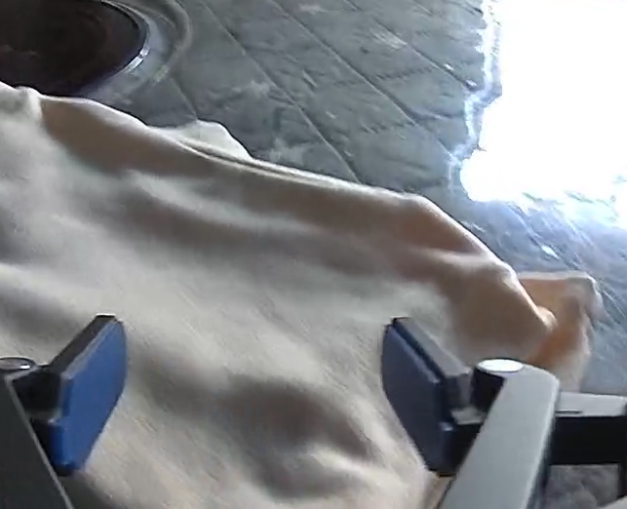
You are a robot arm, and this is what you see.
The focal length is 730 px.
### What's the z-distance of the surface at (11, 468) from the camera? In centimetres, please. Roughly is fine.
7 centimetres

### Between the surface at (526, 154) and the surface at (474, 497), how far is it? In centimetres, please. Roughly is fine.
30 centimetres

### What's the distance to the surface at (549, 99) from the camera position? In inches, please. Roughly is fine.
16 inches

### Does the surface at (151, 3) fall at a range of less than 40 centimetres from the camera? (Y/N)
N

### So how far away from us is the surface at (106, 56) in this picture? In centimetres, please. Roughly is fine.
43 centimetres

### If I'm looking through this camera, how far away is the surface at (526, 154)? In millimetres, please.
349 millimetres

